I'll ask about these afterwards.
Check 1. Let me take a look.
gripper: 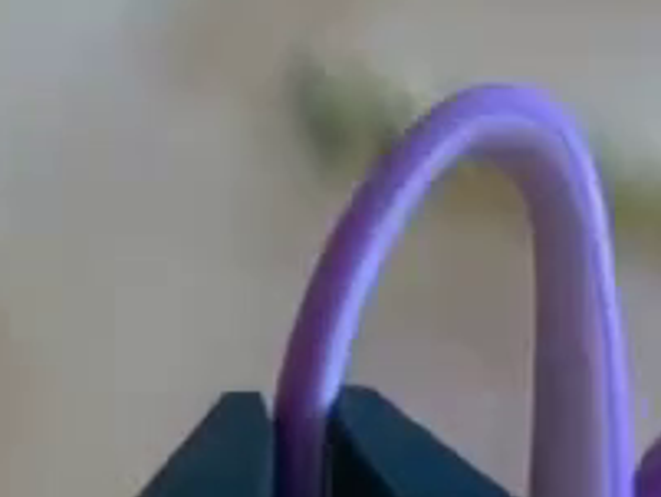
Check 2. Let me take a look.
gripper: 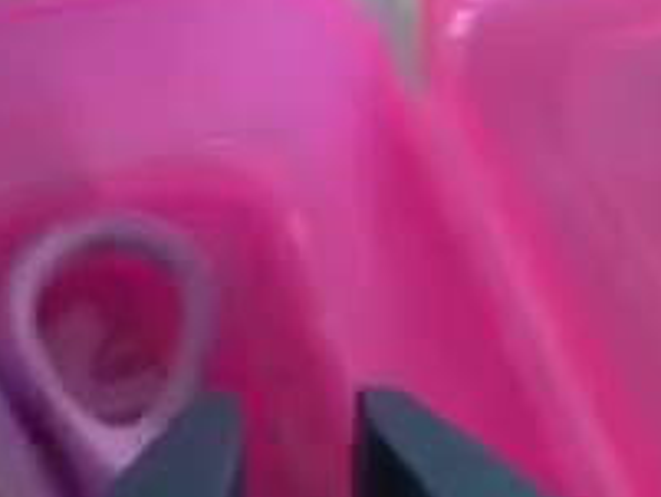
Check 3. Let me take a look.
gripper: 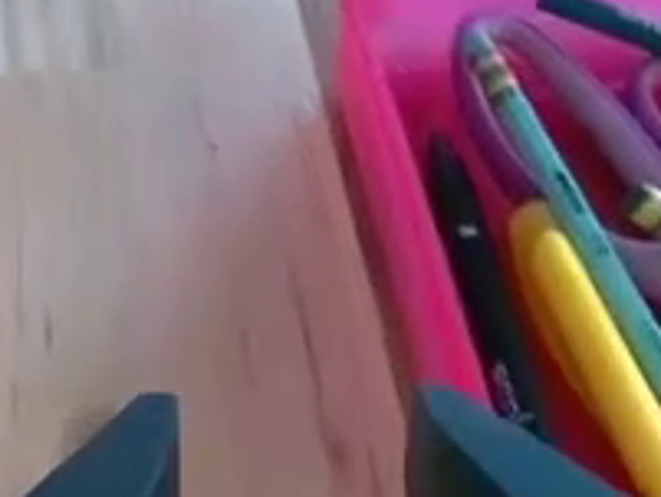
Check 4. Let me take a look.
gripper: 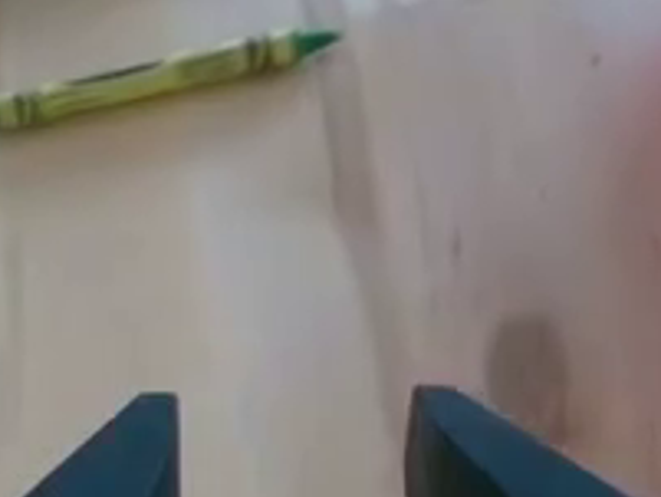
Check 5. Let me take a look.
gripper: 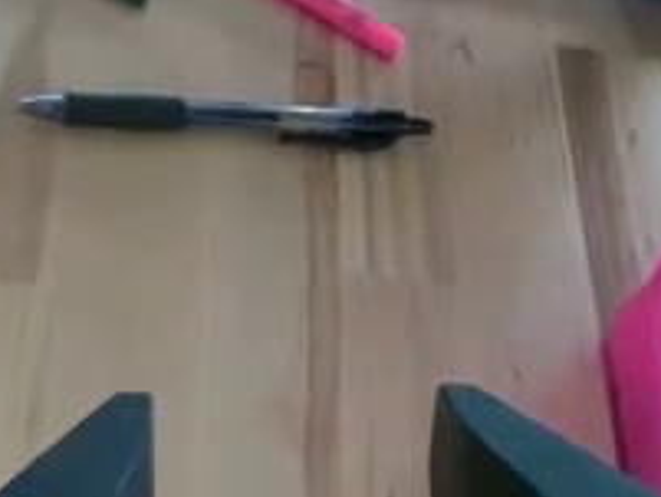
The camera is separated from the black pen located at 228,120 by 13.9 inches.
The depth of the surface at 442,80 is 15.6 inches.
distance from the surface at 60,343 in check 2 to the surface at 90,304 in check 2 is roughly 0.3 inches
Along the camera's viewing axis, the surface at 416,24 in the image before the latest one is 11.0 inches out.
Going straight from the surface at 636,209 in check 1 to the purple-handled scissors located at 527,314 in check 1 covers 0.8 inches.
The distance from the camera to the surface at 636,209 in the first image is 5.8 inches.
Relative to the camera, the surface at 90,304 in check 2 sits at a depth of 6.5 inches.
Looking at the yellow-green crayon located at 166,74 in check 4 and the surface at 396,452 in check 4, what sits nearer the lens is the surface at 396,452 in check 4.
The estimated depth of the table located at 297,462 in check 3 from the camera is 8.7 inches.
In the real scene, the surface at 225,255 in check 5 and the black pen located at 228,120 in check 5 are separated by 1.9 inches, point to point.
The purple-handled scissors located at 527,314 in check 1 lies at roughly 5.8 inches from the camera.
